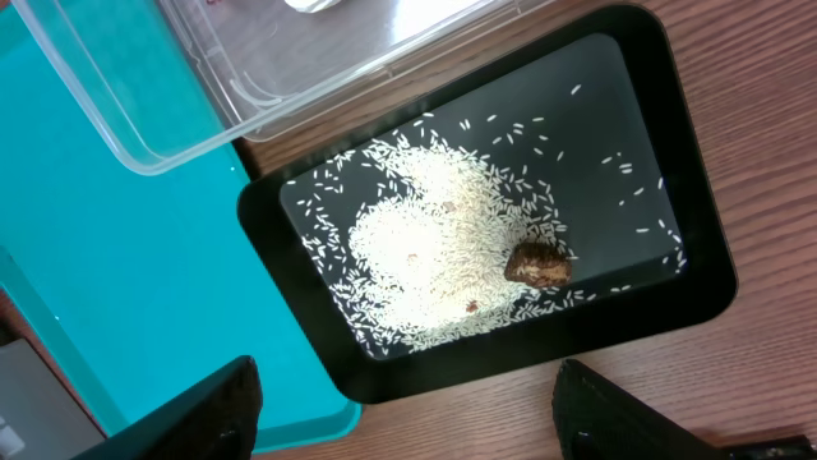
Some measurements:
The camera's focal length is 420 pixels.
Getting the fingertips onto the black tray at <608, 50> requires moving 12 centimetres right, 7 centimetres up and 19 centimetres forward.
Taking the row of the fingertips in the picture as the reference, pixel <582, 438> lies below it.
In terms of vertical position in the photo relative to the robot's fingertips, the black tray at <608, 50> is further up.
